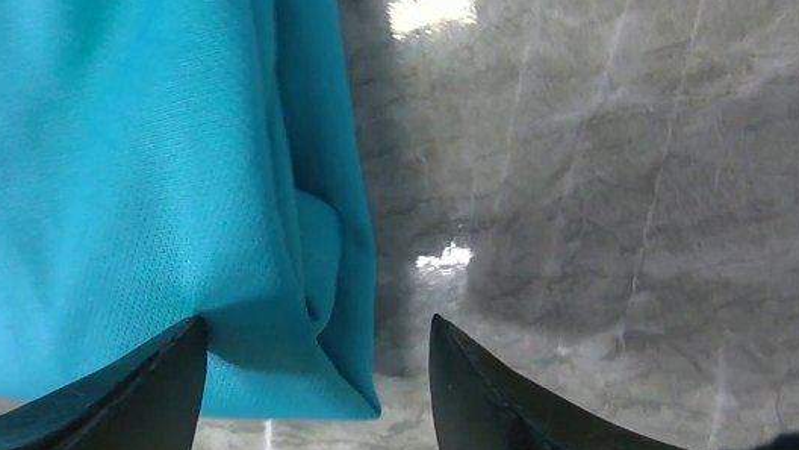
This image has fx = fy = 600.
L/R of the teal cloth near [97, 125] w.r.t. gripper:
Left.
forward distance from the jaw tips along the gripper's axis to the teal cloth:
29 mm.
